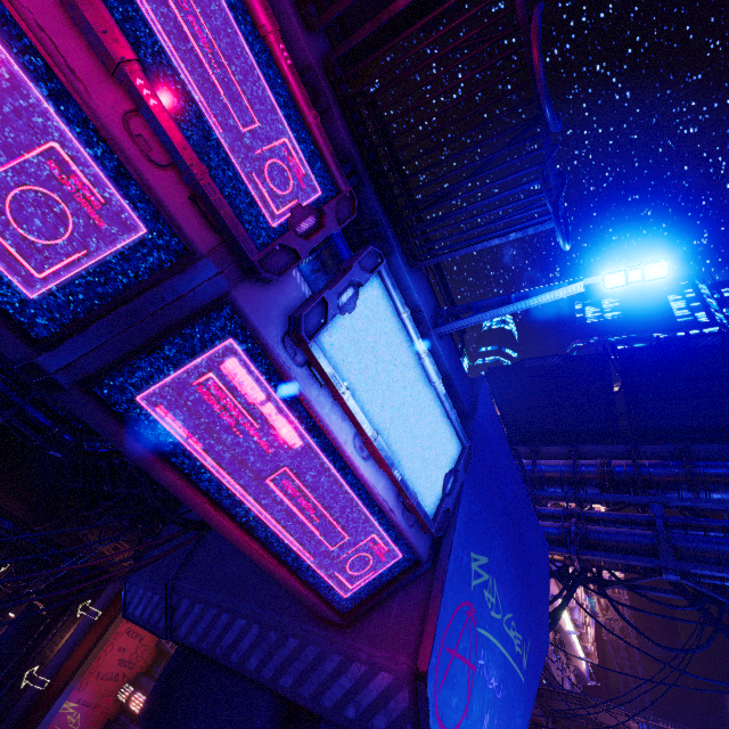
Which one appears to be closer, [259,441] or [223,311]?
[223,311]

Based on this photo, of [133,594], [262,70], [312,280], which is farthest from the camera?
[133,594]

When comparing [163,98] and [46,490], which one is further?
[46,490]

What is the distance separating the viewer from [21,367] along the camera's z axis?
2963 millimetres

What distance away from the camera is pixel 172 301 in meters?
2.98

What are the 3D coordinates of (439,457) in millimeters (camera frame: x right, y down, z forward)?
(1081, 1345, 5281)

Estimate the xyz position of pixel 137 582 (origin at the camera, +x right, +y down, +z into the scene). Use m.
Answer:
(-6.40, 6.14, 10.27)

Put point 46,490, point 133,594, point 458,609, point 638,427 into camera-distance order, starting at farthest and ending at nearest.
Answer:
point 46,490 > point 638,427 > point 133,594 > point 458,609

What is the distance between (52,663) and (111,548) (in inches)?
262

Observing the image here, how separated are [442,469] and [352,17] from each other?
62.8 metres

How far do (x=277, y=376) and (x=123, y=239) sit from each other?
65.6 inches

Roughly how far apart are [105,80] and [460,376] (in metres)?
6.30

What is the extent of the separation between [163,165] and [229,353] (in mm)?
1554

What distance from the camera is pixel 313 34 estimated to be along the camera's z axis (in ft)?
14.5

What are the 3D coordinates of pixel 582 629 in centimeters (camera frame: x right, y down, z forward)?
(1513, 1837, 2528)

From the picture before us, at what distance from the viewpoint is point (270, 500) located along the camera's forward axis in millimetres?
4109

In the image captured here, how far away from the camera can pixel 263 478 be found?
3977mm

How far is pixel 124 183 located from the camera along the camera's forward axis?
266 centimetres

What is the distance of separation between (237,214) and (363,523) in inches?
152

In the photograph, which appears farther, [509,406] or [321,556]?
[509,406]

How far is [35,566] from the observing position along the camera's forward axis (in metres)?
26.2

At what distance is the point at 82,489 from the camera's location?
72.4 ft

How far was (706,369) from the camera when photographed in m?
11.8
